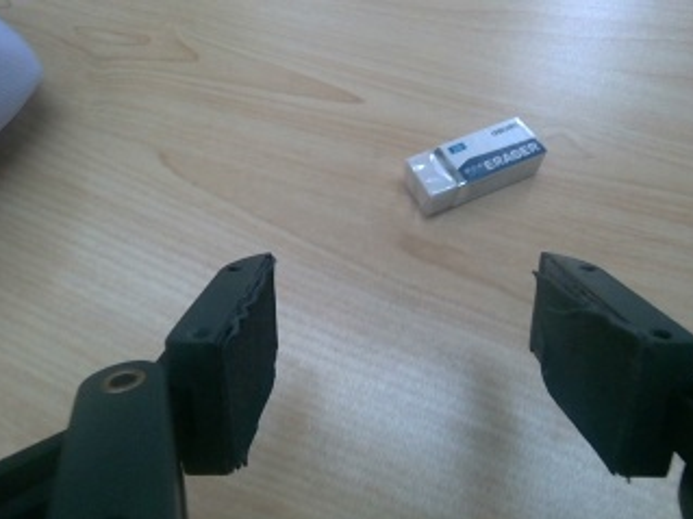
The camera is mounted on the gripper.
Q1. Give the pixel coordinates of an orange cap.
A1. Can't see any orange cap.

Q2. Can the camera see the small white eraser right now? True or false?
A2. True.

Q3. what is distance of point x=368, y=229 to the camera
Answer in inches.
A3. 5.9 in.

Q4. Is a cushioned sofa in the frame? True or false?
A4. False.

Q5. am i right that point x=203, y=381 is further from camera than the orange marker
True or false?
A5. No orange marker in this image.

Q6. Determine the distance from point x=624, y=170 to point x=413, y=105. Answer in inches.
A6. 3.0 in.

